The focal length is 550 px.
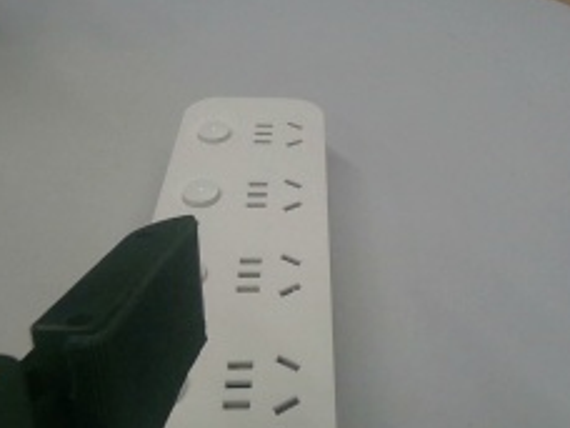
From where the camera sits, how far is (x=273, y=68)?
1.183 feet

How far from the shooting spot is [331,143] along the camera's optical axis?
0.982 ft

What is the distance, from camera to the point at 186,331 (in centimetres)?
8.9

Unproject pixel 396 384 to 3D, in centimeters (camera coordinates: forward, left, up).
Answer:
(19.3, -4.0, -6.1)

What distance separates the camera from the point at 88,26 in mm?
403

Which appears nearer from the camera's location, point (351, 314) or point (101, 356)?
point (101, 356)

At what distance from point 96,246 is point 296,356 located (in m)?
0.118

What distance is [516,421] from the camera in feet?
0.595

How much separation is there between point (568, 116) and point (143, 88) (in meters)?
0.263

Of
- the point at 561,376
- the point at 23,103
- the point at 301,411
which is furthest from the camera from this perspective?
the point at 23,103

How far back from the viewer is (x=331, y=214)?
25.9cm

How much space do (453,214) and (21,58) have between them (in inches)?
11.44

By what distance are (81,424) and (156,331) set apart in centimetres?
1.6

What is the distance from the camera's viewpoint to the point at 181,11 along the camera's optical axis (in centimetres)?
42.3

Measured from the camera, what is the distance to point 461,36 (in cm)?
40.3

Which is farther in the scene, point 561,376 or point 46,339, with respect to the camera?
point 561,376

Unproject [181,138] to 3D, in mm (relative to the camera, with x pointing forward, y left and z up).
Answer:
(249, 46, 34)

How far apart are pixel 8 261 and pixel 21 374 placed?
0.192 metres

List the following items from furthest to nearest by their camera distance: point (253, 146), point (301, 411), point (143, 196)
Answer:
point (143, 196), point (253, 146), point (301, 411)

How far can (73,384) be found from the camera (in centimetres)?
6.6

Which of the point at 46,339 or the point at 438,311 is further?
the point at 438,311

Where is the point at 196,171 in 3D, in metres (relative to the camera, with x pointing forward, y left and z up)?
(0.232, 0.036, 0.018)

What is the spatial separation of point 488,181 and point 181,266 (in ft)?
0.744
